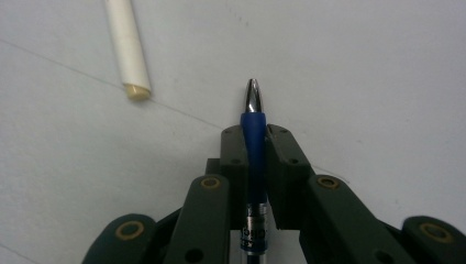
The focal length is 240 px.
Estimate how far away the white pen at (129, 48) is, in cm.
11.5
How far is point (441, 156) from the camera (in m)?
0.112
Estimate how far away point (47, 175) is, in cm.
11.8
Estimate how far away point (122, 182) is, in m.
0.116
